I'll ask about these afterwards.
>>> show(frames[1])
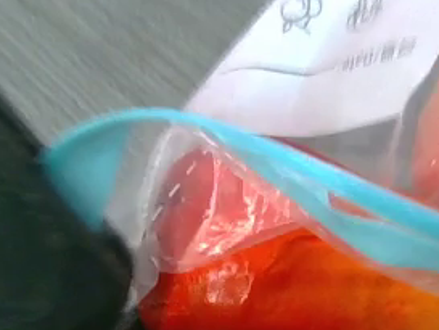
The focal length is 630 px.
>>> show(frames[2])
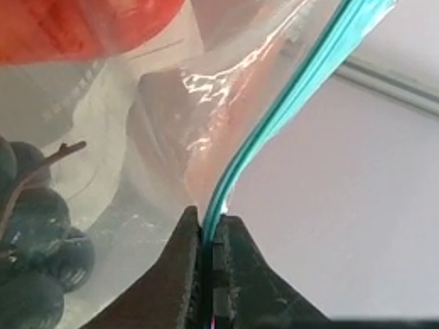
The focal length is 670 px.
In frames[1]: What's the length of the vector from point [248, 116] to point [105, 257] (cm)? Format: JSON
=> {"value_cm": 3.7}
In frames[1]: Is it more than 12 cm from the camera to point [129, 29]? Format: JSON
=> {"value": true}
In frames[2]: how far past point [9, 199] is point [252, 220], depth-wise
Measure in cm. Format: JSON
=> {"value_cm": 69.4}
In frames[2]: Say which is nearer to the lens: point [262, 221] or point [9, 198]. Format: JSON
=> {"value": "point [9, 198]"}
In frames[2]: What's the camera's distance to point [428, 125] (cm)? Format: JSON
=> {"value_cm": 91.5}
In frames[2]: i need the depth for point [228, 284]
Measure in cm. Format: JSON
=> {"value_cm": 10.3}
